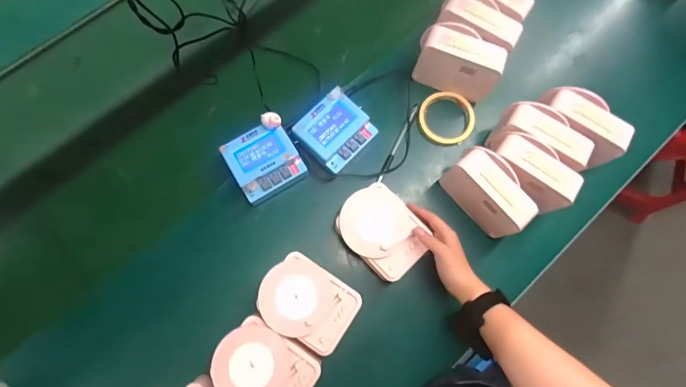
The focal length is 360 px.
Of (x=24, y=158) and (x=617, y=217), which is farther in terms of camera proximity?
(x=617, y=217)

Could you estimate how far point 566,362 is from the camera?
375mm

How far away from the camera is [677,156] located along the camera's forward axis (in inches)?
41.44

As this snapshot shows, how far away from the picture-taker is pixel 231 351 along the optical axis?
0.48 metres

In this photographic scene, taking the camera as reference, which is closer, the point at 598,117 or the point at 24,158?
the point at 598,117

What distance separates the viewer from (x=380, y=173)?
23.39 inches

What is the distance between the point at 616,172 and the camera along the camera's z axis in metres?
0.91

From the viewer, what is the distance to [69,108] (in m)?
0.69

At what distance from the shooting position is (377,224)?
53.0 cm

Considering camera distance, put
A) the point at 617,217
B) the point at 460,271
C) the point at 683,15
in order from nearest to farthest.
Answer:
the point at 460,271 < the point at 683,15 < the point at 617,217

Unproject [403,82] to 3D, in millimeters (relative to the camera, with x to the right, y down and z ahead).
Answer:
(104, -190, 622)

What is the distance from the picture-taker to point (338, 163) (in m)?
0.57

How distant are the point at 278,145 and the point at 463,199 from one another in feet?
0.98

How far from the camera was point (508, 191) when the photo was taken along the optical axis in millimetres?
500

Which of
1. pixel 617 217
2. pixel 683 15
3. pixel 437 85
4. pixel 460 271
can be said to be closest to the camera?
pixel 460 271

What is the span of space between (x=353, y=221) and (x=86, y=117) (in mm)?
574

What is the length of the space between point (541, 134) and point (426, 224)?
20.8cm

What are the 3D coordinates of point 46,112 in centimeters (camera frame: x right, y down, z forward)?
(-54.9, -15.1, 67.1)

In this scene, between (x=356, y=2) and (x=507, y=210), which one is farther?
(x=356, y=2)

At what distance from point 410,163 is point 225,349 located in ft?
1.28

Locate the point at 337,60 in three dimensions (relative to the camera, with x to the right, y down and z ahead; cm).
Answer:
(-1.0, -24.1, 65.5)

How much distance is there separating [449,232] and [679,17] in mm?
653

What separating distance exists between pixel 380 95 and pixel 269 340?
0.42 metres
